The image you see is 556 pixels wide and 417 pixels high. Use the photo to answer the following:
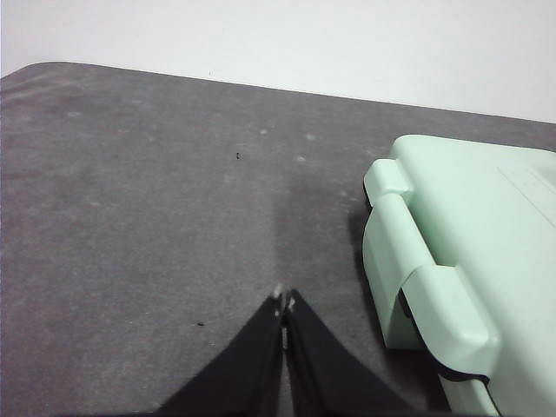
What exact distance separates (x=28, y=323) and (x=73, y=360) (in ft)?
0.13

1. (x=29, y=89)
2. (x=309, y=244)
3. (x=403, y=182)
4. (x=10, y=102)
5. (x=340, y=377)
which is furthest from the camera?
(x=29, y=89)

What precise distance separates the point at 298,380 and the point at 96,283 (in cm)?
21.3

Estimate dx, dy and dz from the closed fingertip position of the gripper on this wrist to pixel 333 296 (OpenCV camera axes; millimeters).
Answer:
(34, 34, 163)

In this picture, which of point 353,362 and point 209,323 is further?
point 209,323

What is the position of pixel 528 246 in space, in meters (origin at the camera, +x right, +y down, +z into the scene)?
(0.135, 0.021, 0.219)

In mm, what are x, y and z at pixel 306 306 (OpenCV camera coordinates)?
(6, 26, 107)

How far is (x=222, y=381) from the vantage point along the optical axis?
7.5cm

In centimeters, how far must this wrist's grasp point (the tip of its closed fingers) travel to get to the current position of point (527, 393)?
11.1

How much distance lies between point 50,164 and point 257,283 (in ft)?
0.80

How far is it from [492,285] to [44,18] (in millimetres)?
708

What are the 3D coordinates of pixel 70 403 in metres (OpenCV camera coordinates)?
(-0.108, 0.098, 0.199)

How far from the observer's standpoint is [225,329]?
250 millimetres

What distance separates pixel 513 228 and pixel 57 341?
27.2 centimetres

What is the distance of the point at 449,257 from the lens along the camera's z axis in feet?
0.72

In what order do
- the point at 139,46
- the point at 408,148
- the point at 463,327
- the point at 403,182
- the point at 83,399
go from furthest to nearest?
the point at 139,46
the point at 408,148
the point at 403,182
the point at 83,399
the point at 463,327

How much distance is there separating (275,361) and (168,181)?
311 millimetres

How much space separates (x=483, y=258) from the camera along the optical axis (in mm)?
207

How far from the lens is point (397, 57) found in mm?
659

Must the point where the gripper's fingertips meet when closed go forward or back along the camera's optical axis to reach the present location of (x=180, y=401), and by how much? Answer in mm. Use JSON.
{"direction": "back", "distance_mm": 54}

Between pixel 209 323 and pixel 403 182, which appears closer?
pixel 209 323

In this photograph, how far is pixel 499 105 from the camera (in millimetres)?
713

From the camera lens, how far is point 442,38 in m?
0.64

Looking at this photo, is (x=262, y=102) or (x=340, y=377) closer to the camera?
(x=340, y=377)

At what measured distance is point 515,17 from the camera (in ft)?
2.05

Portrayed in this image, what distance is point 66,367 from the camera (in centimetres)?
21.5

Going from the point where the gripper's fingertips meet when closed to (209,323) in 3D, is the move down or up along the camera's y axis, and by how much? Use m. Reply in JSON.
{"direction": "down", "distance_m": 0.044}
